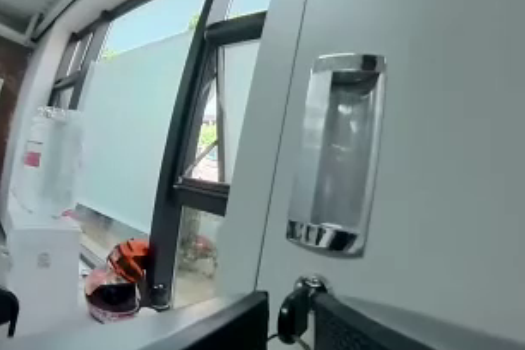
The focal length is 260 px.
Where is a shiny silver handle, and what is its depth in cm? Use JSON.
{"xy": [337, 156], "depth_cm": 12.9}
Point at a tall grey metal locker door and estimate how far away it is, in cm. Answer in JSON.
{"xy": [524, 112], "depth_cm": 9.4}
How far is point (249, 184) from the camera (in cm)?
15.0
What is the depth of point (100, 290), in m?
0.937
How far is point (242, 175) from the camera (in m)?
0.153
